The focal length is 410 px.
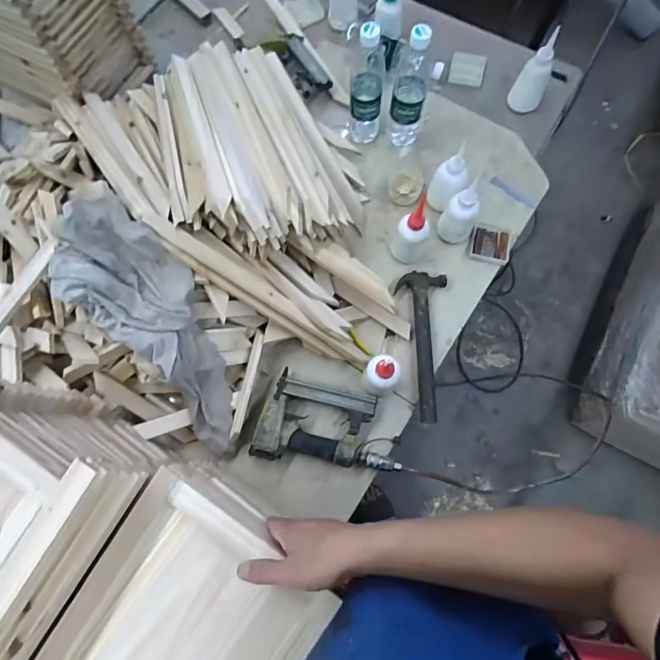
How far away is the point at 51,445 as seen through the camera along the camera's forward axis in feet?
1.566

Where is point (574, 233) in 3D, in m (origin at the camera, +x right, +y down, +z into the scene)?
(0.990, -0.391, 1.667)

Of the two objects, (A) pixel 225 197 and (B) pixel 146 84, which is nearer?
(A) pixel 225 197

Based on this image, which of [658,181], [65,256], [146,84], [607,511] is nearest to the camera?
[65,256]

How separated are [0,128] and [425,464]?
53.73 inches

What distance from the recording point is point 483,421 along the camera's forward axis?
134.1cm

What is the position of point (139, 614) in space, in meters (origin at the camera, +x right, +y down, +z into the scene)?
(-0.214, 0.319, 0.461)

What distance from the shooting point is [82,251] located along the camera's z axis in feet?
1.992

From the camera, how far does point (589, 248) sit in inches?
64.11

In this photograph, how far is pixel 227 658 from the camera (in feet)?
1.466

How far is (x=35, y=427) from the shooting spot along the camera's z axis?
1.630 feet

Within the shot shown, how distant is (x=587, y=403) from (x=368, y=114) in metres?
1.022

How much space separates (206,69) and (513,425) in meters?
1.279

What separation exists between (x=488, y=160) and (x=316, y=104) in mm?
388

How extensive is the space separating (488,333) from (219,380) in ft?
3.358

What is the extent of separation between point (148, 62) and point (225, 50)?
0.249 meters

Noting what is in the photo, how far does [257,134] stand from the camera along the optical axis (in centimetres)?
71.0

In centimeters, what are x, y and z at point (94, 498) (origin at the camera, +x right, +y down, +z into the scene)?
(-24.7, 17.6, 43.0)

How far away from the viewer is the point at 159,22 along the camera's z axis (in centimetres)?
95.5

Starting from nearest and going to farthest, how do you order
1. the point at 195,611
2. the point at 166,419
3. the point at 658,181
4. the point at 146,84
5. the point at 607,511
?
the point at 195,611
the point at 166,419
the point at 146,84
the point at 607,511
the point at 658,181

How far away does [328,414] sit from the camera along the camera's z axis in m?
0.716

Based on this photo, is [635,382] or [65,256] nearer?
[65,256]

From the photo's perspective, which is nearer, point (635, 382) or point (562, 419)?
point (635, 382)
